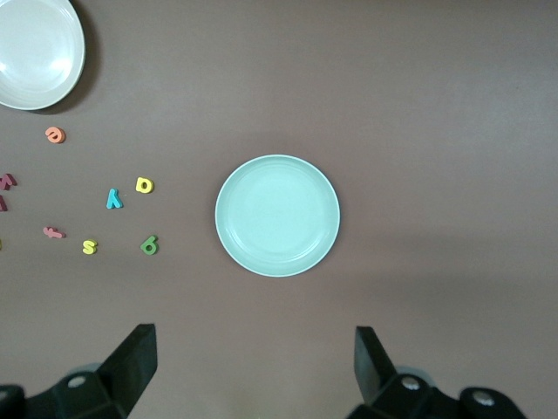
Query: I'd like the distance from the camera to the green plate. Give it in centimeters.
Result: Approx. 56 cm
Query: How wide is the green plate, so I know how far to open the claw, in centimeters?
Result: Approx. 20 cm
